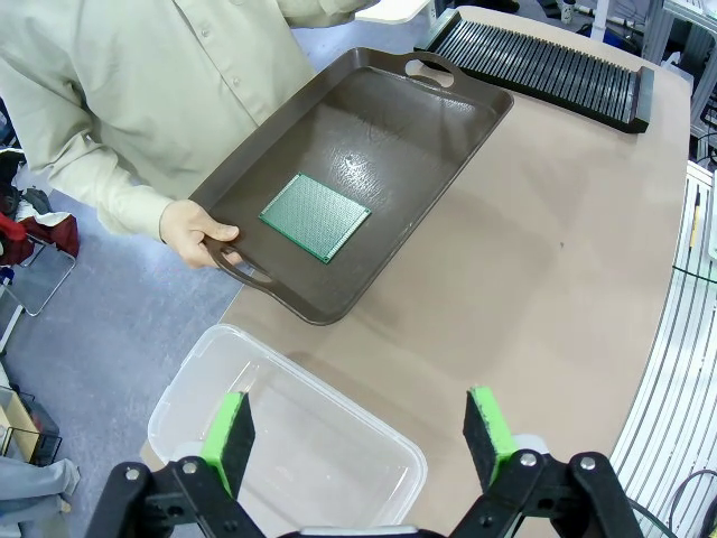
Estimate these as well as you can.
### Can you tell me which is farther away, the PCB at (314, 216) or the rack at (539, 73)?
The rack.

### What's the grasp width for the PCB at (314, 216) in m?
Roughly 0.078 meters.

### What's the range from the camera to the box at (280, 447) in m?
Roughly 0.517 meters.

